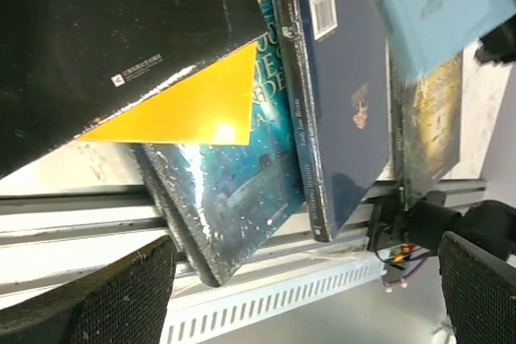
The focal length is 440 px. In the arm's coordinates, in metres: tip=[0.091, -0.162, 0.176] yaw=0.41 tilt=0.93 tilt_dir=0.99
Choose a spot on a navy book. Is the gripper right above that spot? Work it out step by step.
Navy book: at (329, 21)
Spot straight below the gripper: (85, 142)
Gap right in the picture ≈ 0.167 m
Gap up in the picture ≈ 0.060 m
Picture right, in the arm's axes = (cos(yaw), sin(yaw)) = (cos(0.41), sin(0.41)) = (0.917, 0.399)
Picture up, in the arm's axes = (-sin(yaw), cos(yaw)) = (-0.399, 0.917)
Move = gap right · picture right + gap up · picture up = 0.167 · (0.917, 0.399) + 0.060 · (-0.399, 0.917) = (0.129, 0.122) m
Goal = tip + move = (0.091, -0.162) + (0.129, 0.122) = (0.220, -0.040) m
Length of the move = √(0.129² + 0.122²) = 0.178 m
Lined up (within 0.02 m)? 0.178 ≥ 0.02, so no
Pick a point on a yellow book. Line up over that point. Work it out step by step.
Yellow book: at (205, 110)
Spot straight below the gripper: (85, 142)
Gap right in the picture ≈ 0.045 m
Gap up in the picture ≈ 0.020 m
Picture right, in the arm's axes = (cos(yaw), sin(yaw)) = (cos(0.41), sin(0.41)) = (0.917, 0.399)
Picture up, in the arm's axes = (-sin(yaw), cos(yaw)) = (-0.399, 0.917)
Move = gap right · picture right + gap up · picture up = 0.045 · (0.917, 0.399) + 0.020 · (-0.399, 0.917) = (0.033, 0.036) m
Goal = tip + move = (0.091, -0.162) + (0.033, 0.036) = (0.124, -0.126) m
Length of the move = √(0.033² + 0.036²) = 0.049 m
Lined up already (within 0.02 m)? 0.049 ≥ 0.02, so no
